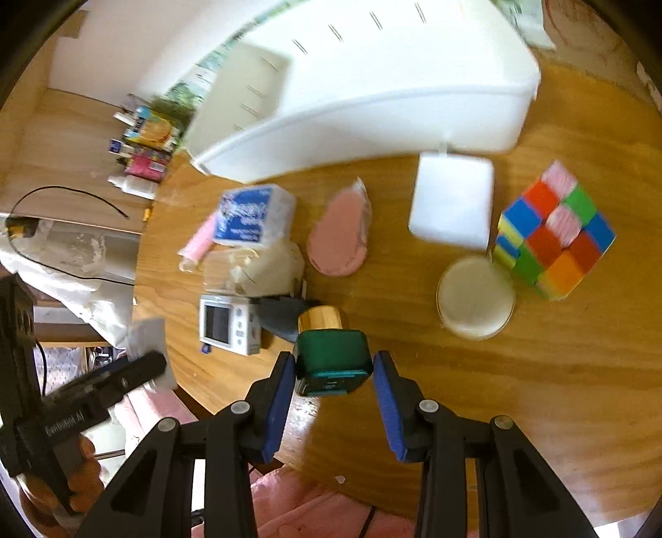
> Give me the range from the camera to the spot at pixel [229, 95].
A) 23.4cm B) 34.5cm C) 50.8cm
A
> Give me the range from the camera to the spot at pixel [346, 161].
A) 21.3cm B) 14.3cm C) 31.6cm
A
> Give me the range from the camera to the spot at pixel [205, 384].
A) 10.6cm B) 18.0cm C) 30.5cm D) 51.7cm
C
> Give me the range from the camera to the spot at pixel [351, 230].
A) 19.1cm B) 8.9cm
A
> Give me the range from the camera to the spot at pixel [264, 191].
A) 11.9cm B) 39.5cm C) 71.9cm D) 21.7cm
D
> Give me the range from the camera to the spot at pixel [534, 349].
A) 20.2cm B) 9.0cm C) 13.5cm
C
